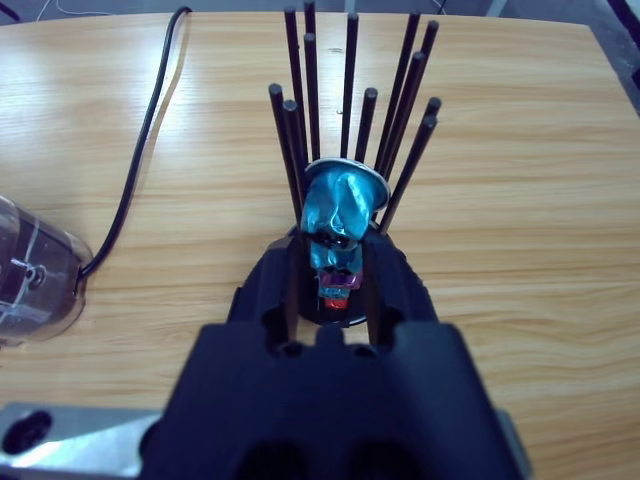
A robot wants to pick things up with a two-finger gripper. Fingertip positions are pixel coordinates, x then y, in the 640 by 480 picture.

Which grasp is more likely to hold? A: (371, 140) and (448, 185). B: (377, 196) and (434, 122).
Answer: B

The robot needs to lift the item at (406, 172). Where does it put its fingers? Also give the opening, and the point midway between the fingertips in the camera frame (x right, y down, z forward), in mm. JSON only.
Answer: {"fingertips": [[367, 188], [454, 136]], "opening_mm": 55, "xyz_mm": [41, -44, 143]}

